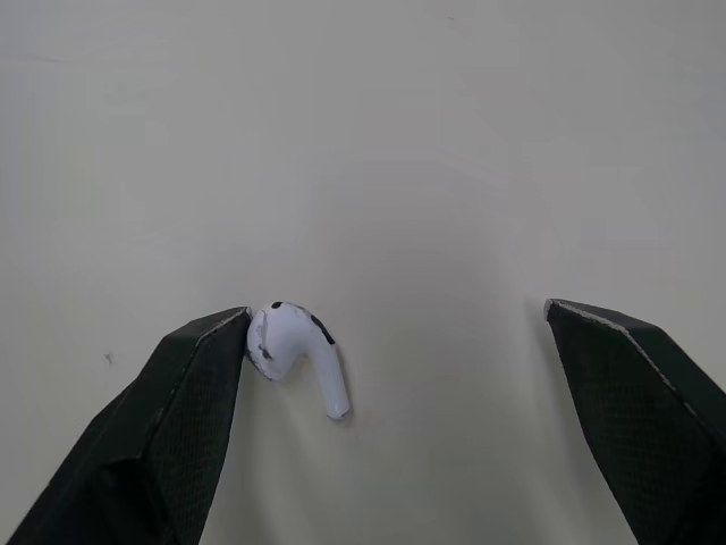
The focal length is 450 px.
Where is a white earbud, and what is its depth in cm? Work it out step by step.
Location: (297, 345)
Opposite edges: (251, 321), (344, 380)
Apparent size = √((344 - 251)² + (380 - 321)²) = 110 px
Actual size ≈ 2.7 cm
Distance = focal length × actual size / apparent size = 450 × 2.7 / 110 = 11.0 cm
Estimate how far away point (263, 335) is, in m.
0.11
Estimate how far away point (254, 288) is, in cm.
11.3
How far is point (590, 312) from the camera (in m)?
0.09
